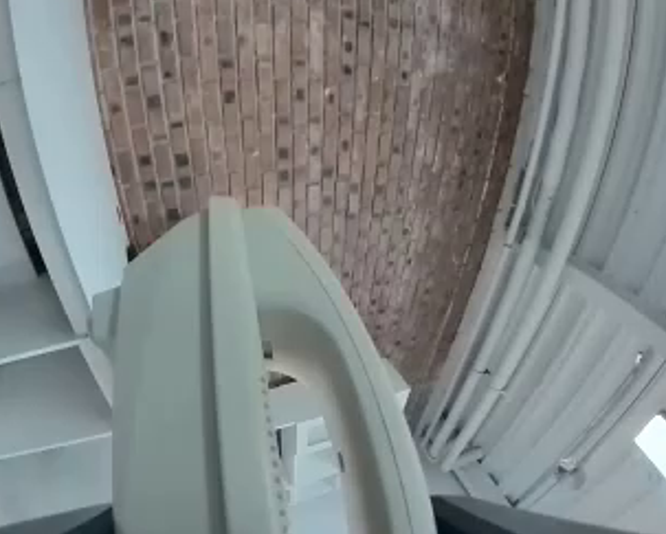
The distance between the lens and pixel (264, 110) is 1060 millimetres.
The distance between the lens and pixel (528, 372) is 1958 millimetres.
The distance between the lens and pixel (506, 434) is 2224 millimetres.
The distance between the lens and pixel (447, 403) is 2298 millimetres.
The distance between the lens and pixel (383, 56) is 1151 millimetres.
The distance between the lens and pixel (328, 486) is 1959 millimetres.
